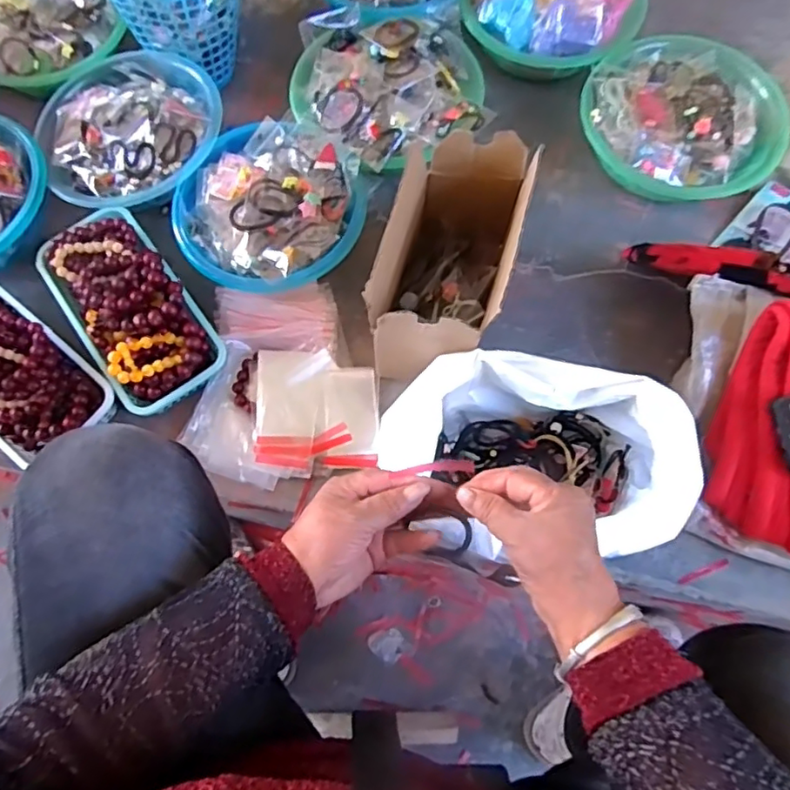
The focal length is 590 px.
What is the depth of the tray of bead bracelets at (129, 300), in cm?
67.8
